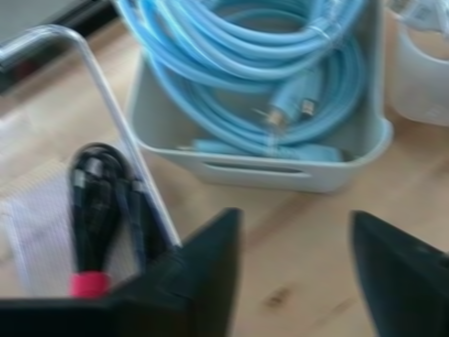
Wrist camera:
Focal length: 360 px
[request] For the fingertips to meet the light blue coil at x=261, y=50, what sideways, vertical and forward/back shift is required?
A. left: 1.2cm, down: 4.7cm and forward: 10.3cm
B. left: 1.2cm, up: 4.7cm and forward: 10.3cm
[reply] B
